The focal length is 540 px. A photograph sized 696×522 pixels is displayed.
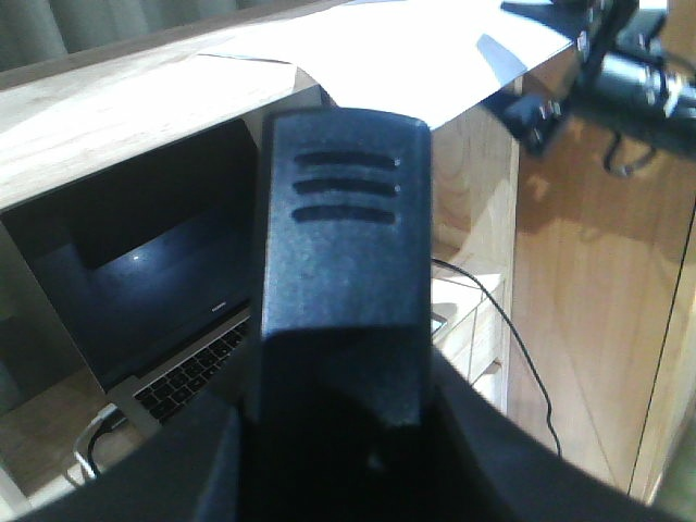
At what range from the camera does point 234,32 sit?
53.2 cm

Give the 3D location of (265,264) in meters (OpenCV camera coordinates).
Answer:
(-0.012, 0.004, 0.094)

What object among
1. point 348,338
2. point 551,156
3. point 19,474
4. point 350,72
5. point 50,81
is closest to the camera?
point 348,338

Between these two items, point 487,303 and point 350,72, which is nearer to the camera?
point 350,72

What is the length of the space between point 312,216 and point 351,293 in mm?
15

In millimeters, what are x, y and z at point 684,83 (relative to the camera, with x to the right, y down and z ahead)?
(263, -117, 403)

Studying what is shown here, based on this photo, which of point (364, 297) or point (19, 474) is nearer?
point (364, 297)

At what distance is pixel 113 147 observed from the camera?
1.012 feet

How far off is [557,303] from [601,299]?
0.202ft

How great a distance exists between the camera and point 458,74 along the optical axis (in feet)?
1.304

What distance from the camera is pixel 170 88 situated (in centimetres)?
37.4

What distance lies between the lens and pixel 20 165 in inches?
11.04

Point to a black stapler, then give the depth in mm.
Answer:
[343, 240], 94 mm

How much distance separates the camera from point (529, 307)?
30.87 inches

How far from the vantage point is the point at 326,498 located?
3.46 inches

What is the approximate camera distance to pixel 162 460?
2.97 inches

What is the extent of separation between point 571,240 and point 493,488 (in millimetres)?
680
